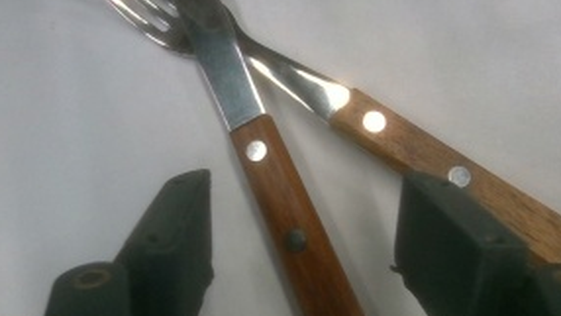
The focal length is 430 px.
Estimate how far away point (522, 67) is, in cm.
13.1
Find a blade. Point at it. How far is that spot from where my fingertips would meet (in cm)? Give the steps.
Where the fingertips would meet: pixel (299, 197), depth: about 11.2 cm
Blade: pixel (201, 10), depth: about 13.7 cm
Ahead = object depth - fingertip depth = 13.7 - 11.2 = 2.5 cm
Right of the fingertips: about -3.0 cm
Down from the fingertips: about -5.9 cm
Straight-line distance = sqrt(ahead^2 + right^2 + down^2) = sqrt(2.5^2 + (-3.0)^2 + (-5.9)^2) = 7.1 cm
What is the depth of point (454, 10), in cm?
13.7
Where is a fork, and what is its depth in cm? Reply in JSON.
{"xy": [357, 116], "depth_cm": 11.9}
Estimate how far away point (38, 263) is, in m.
0.130
